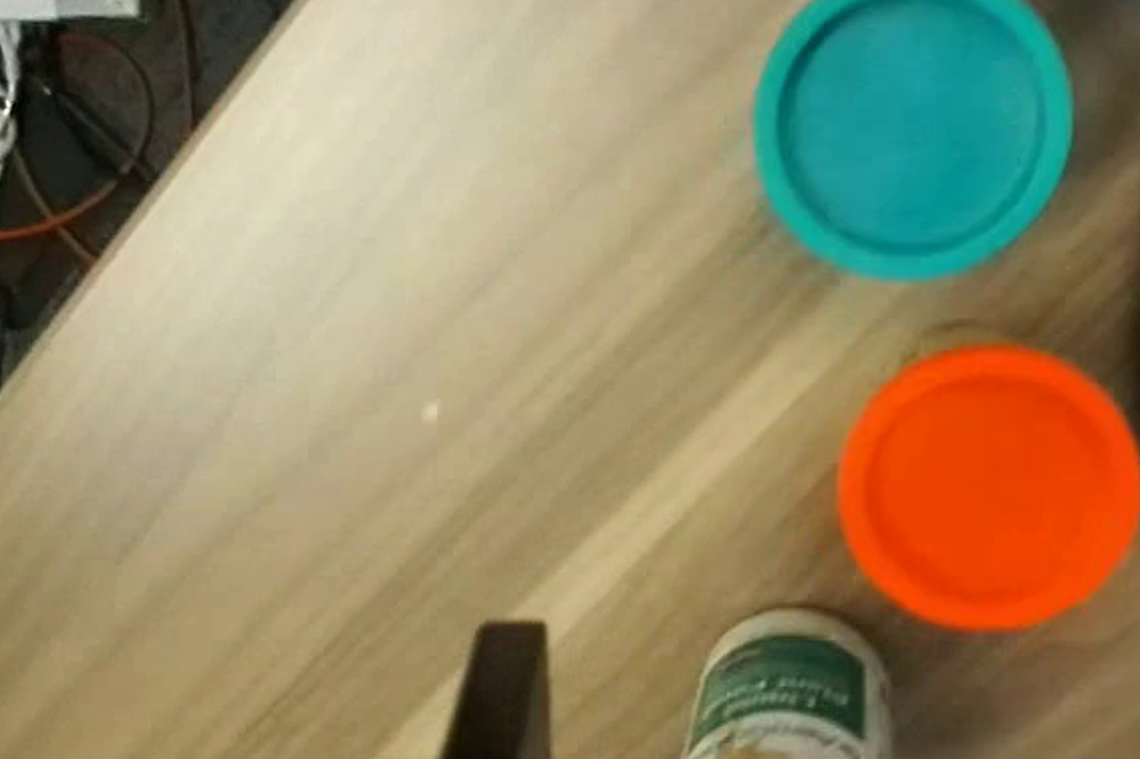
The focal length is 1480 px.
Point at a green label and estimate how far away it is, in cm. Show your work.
Location: (790, 681)
Endpoints: (700, 692), (865, 686)
Apparent size = √((865 - 700)² + (692 - 686)²) = 165 px
Actual size ≈ 3.3 cm
Depth = focal length · actual size / apparent size = 1480 · 3.3 / 165 = 29.6 cm
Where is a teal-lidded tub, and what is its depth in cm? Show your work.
Location: (913, 121)
Endpoints: (754, 121), (1072, 121)
Apparent size = 1072 - 754 = 318 px
Actual size ≈ 5.0 cm
Depth = focal length · actual size / apparent size = 1480 · 5.0 / 318 = 23.3 cm
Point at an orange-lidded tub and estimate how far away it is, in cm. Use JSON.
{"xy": [991, 488], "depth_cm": 25.8}
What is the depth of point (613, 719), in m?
0.337
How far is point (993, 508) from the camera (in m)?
0.259
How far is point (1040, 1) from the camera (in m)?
0.280
